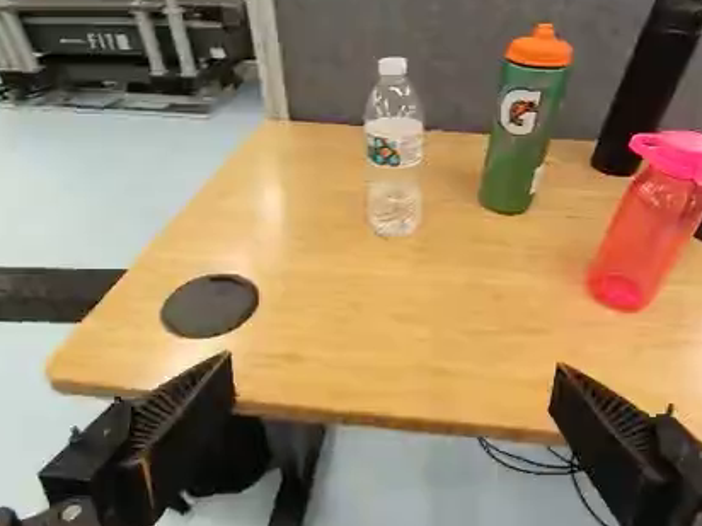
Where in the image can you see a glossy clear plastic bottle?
(394, 193)

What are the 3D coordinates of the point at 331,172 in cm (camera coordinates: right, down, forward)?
(-2.8, -13.8, 63.1)

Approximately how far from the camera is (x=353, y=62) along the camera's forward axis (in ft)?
2.431

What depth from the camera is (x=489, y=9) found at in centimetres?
65.2

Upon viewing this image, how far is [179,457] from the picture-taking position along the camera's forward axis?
14.1 centimetres

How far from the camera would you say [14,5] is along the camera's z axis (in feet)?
8.026

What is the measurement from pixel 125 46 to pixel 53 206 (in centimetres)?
123.4

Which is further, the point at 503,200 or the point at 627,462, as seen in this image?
the point at 503,200

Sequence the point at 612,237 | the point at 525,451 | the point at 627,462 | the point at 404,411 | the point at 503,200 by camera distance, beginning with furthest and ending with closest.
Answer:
1. the point at 525,451
2. the point at 503,200
3. the point at 612,237
4. the point at 404,411
5. the point at 627,462

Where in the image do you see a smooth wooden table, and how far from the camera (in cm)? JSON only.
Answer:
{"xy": [394, 331], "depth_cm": 37.6}

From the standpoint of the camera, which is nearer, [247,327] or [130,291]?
[247,327]

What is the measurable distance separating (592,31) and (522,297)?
53.0 centimetres

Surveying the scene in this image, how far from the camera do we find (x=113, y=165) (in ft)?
7.069

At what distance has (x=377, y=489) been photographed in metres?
0.872

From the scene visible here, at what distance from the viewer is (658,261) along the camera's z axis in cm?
34.5

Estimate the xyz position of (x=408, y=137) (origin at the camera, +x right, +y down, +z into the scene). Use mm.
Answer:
(60, -131, 421)

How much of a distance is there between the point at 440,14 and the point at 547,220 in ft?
1.324

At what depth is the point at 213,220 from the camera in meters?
0.523

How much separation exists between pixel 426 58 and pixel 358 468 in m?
0.862
